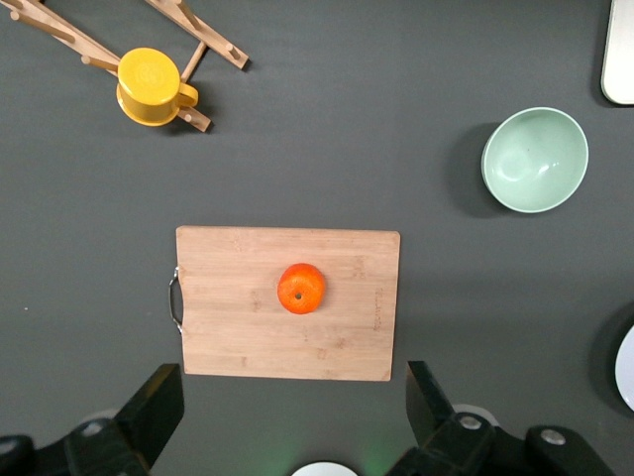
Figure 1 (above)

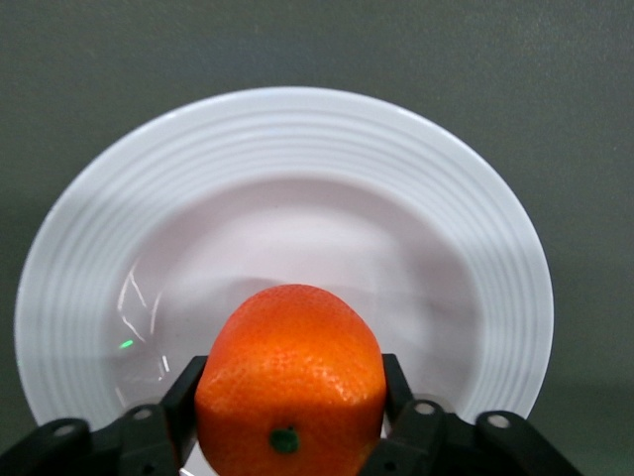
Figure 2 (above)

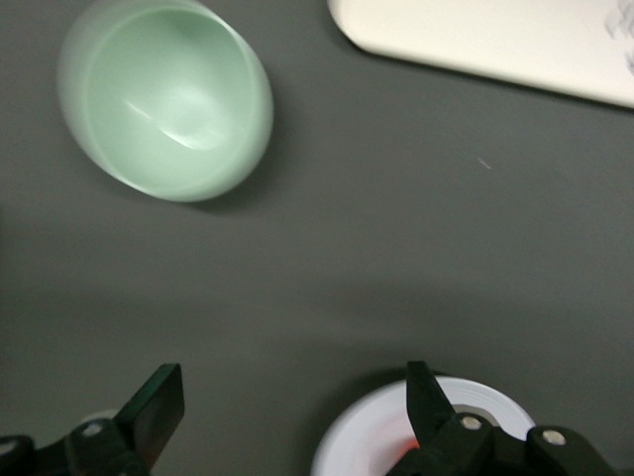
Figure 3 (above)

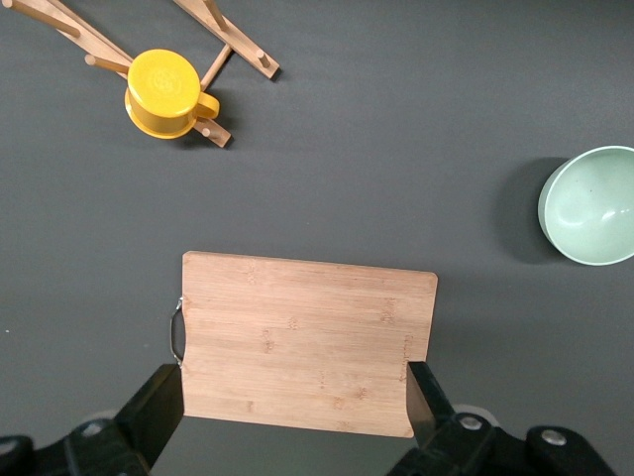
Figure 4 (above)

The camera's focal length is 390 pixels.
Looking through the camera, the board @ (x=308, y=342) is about 514 mm away.
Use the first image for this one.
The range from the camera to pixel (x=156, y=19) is 524 mm.
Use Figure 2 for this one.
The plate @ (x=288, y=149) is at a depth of 145 mm.
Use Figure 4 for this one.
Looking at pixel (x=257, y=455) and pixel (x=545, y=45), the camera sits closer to pixel (x=545, y=45).
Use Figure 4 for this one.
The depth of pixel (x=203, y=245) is 507 mm.
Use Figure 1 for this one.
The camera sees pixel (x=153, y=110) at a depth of 459 mm.
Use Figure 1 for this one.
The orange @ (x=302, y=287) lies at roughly 520 mm from the camera.
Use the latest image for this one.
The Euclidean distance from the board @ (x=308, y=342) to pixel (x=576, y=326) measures 360 mm.
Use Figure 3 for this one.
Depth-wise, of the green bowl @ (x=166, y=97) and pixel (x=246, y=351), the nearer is the green bowl @ (x=166, y=97).
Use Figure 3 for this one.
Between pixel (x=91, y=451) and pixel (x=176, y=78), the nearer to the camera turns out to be pixel (x=91, y=451).
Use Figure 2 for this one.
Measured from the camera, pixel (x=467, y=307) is 171 mm away.
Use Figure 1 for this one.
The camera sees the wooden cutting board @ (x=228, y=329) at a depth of 597 mm.
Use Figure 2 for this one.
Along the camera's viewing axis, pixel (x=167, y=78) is 151 mm out.
